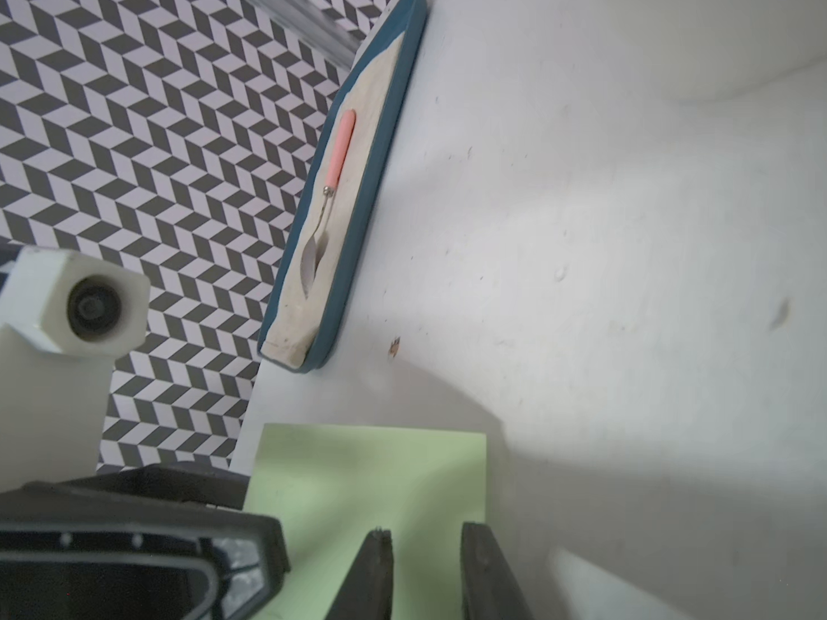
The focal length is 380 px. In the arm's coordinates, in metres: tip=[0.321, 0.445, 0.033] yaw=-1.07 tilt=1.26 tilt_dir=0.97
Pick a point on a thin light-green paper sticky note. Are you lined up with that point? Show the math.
Thin light-green paper sticky note: pixel (361, 468)
Spot straight below the gripper: (475, 541)
Gap right in the image ≈ -0.022 m
Gap up in the image ≈ 0.019 m
Image right, in the arm's axes = (cos(yaw), sin(yaw)) = (cos(-1.07), sin(-1.07)) = (0.480, -0.877)
Image up, in the arm's axes = (-sin(yaw), cos(yaw)) = (0.877, 0.480)
Move = gap right · image right + gap up · image up = -0.022 · (0.480, -0.877) + 0.019 · (0.877, 0.480) = (0.006, 0.028) m
Target = tip + move = (0.321, 0.445) + (0.006, 0.028) = (0.327, 0.473) m
Length of the move = √(0.006² + 0.028²) = 0.029 m
Lined up (within 0.02 m)? 0.029 ≥ 0.02, so no
